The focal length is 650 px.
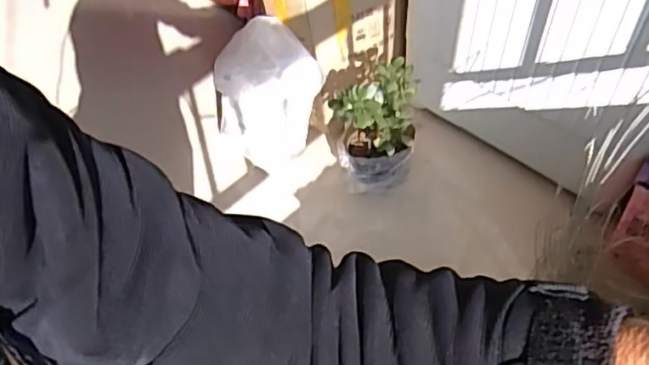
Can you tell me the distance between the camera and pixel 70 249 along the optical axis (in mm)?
203

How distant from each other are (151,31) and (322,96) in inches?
32.11

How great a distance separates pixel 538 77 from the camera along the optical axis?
1505 millimetres

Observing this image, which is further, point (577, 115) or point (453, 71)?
point (453, 71)

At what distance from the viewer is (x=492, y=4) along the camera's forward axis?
1.49 m

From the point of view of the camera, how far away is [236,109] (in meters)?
1.63

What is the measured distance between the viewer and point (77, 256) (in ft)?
0.67

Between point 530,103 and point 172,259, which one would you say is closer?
point 172,259

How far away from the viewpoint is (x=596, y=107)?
1.44 m

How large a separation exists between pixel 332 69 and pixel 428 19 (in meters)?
0.28

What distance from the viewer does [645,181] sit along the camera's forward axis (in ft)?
4.66

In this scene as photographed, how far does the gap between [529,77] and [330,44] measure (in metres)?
0.50

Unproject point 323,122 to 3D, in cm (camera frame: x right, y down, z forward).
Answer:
(-0.4, -16.7, 179.7)

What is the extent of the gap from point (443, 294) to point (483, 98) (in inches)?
57.75

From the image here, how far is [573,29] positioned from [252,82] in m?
0.73

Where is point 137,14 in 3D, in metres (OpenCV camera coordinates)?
(-0.649, -0.584, 2.239)

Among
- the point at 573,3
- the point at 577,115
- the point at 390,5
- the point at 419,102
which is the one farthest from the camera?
the point at 419,102

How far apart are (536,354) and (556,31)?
1294 mm

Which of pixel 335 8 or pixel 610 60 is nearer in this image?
pixel 610 60

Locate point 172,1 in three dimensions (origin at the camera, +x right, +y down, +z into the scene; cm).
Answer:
(-52.1, -62.3, 221.9)

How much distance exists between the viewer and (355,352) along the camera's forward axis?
0.932 feet

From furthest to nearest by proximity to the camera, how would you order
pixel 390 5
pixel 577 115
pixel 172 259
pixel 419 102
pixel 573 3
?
pixel 419 102 > pixel 390 5 > pixel 577 115 > pixel 573 3 > pixel 172 259

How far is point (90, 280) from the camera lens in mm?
207
